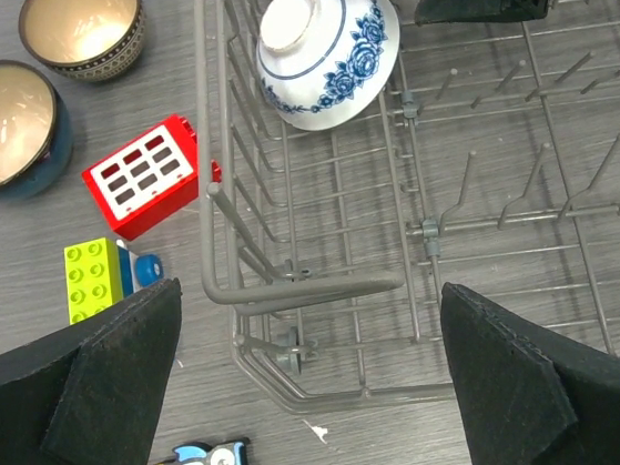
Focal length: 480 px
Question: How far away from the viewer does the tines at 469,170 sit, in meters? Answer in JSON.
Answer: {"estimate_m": 0.399}

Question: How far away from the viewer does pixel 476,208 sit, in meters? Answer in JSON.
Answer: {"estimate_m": 0.393}

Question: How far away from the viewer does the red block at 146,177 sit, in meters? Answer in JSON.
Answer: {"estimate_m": 0.399}

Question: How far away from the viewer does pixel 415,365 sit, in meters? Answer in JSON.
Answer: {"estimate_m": 0.362}

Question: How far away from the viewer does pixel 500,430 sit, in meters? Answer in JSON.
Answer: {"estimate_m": 0.100}

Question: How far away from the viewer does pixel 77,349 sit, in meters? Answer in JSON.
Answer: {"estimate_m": 0.089}

